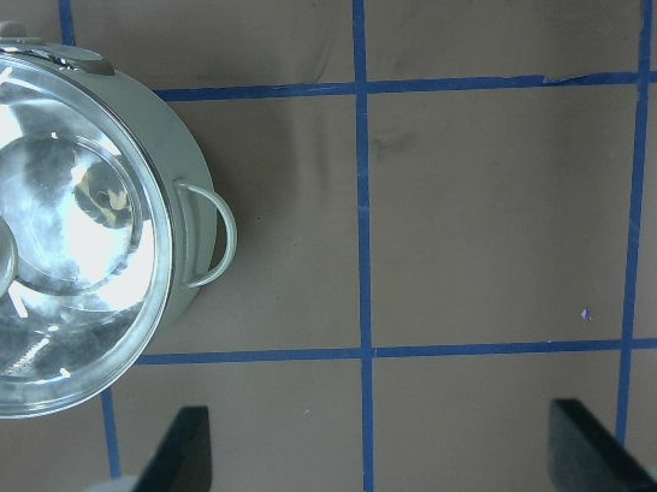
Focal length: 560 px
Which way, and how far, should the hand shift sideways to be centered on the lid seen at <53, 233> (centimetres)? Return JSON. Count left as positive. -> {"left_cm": 21.6}
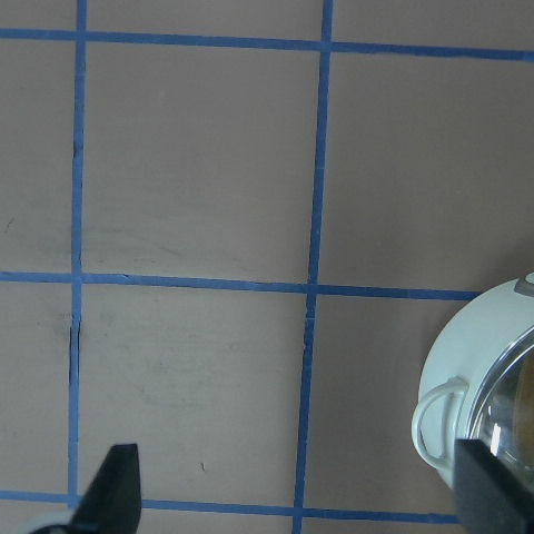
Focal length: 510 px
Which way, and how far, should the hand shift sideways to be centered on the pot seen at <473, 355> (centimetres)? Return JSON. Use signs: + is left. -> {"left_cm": -16.7}
